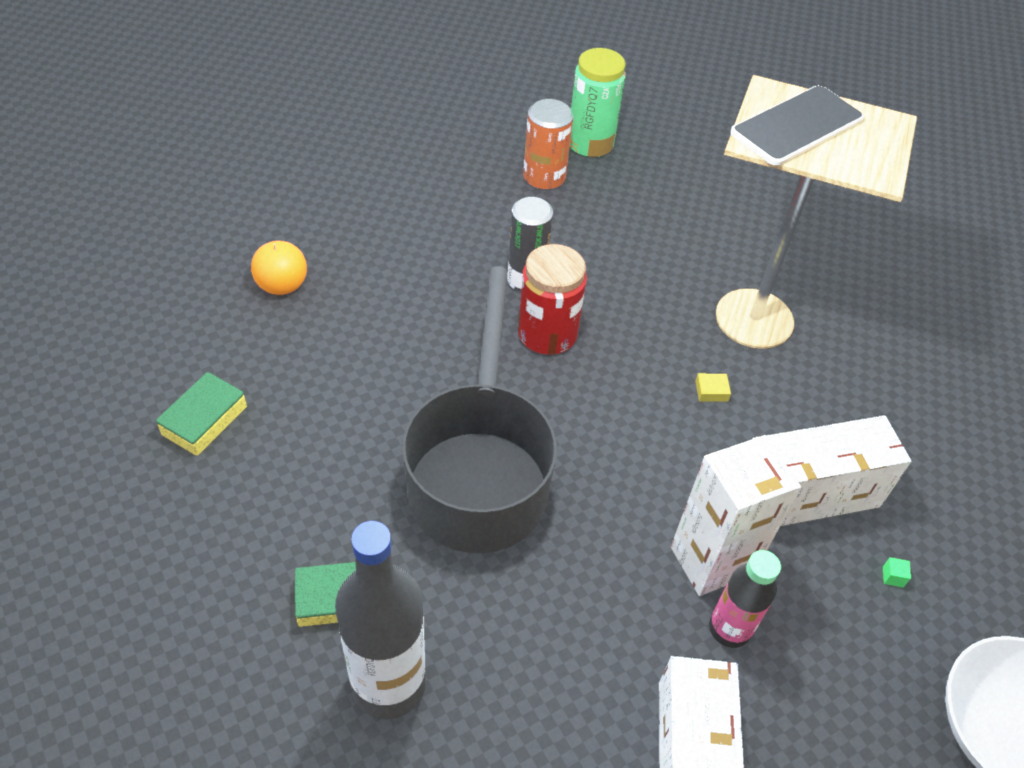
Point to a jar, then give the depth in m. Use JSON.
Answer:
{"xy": [551, 299], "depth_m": 1.191}

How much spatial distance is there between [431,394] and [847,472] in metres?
0.51

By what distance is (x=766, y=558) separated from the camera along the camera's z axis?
3.100ft

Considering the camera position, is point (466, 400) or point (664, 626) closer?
point (664, 626)

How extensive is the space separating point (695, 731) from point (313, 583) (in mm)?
418

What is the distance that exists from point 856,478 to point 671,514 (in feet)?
0.69

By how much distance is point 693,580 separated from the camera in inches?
42.42

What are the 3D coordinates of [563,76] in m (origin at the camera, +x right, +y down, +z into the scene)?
(0.088, -0.528, 1.669)

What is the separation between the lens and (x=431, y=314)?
1.31 meters

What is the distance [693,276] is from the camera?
138.5 centimetres

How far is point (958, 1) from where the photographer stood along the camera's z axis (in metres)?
1.89

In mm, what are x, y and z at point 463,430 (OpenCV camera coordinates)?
(-59, 57, 1182)

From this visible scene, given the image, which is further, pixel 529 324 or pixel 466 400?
pixel 529 324

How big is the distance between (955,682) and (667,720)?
31.3cm

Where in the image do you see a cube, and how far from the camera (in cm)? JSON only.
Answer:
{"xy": [896, 572], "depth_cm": 108.3}

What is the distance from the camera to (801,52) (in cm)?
175.4

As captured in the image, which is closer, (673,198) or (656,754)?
(656,754)

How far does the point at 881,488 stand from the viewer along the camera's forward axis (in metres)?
1.12

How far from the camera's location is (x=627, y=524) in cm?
112.8
